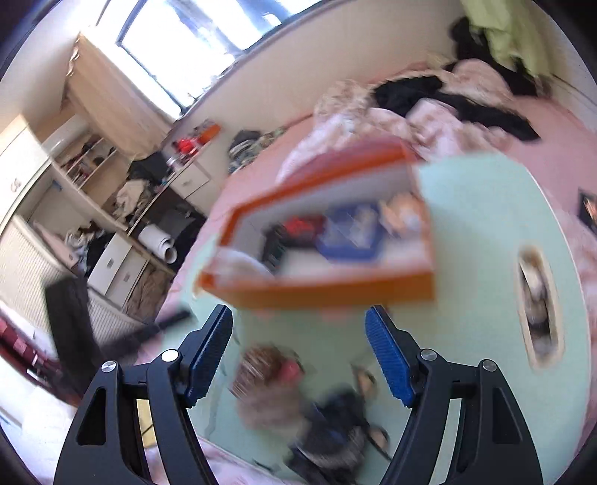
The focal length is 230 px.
Depth reading at the spot at column 407, row 397? Answer in a sentence. Its depth is about 5.6 cm.
Estimate the camera's range to the spot at column 333, row 175. Answer in a sentence. It's about 24.1 cm away.
I want to know how far the spot at column 333, row 175 is from the spot at column 342, row 406. Tell me briefly. Straight line: 23.0 cm.
How far does the camera sit from the spot at column 342, row 406? Tell me briefly. Estimated at 15.3 cm.
Where along the depth axis is the spot at column 338, row 401, counting from the camera? Tell me briefly. About 15.8 cm from the camera.
Is the spot at column 204, row 337 farther from the camera than the spot at column 358, row 410, or is it the other way around? Answer in a sentence. The spot at column 358, row 410 is more distant.
does the spot at column 197, row 384 sit further than 3 cm away from the lens Yes.
